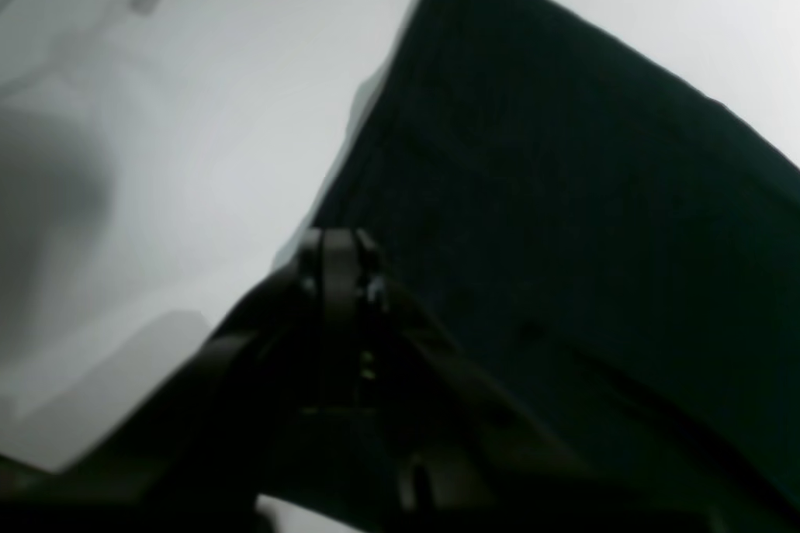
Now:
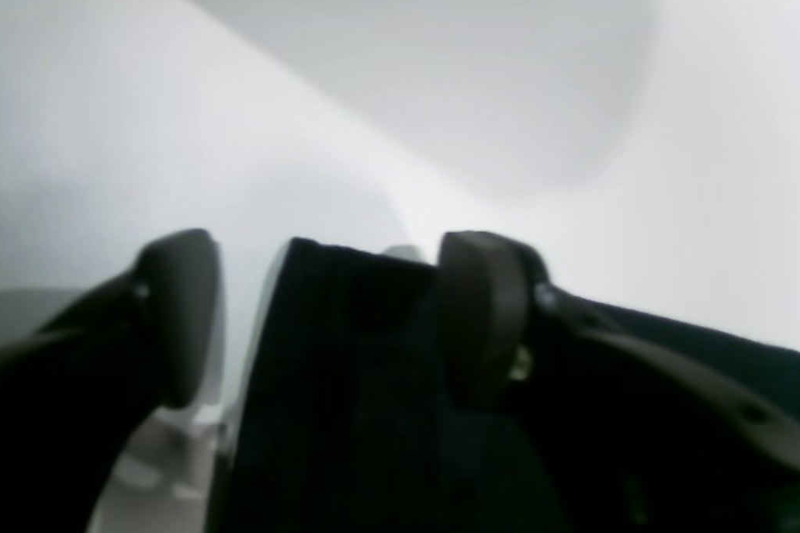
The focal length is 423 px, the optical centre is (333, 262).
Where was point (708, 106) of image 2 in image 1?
out of view
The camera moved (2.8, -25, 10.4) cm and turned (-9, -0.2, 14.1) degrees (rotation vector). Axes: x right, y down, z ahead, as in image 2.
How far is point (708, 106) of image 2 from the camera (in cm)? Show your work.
Same point in image 1: out of view, so can't triangulate
Depth by eye ~ 14.3 cm
